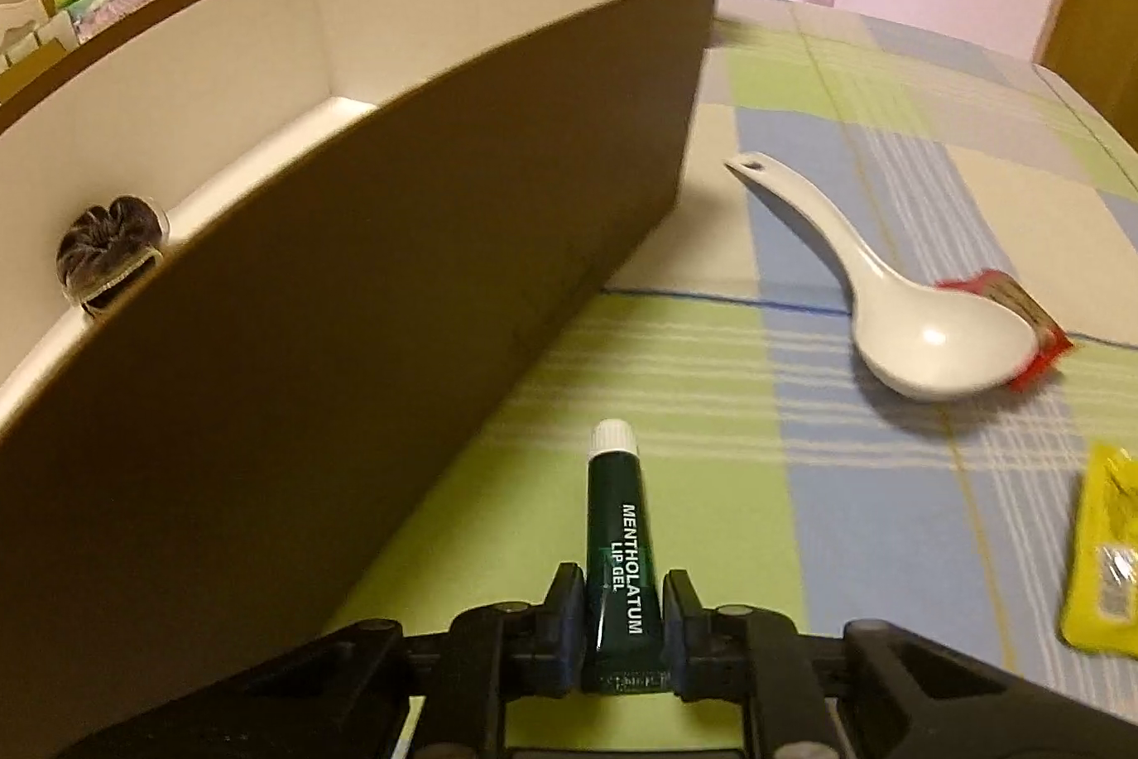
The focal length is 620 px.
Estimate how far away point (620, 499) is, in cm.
16.7
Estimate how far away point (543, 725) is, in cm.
14.8
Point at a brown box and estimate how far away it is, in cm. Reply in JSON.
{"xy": [391, 302], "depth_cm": 12.4}
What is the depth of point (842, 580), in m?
0.176
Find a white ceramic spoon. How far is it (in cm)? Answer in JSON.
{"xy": [929, 336], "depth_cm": 21.3}
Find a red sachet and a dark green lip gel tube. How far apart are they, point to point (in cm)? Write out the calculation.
Red sachet: at (1029, 318), depth ≈ 21.3 cm
Dark green lip gel tube: at (621, 517), depth ≈ 16.0 cm
Gap in the image plane ≈ 18.2 cm
Depth gap = 21.3 - 16.0 = 5.3 cm
Total distance = sqrt(gap in the image plane^2 + depth gap^2) = sqrt(18.2^2 + 5.3^2) = 19.0 cm
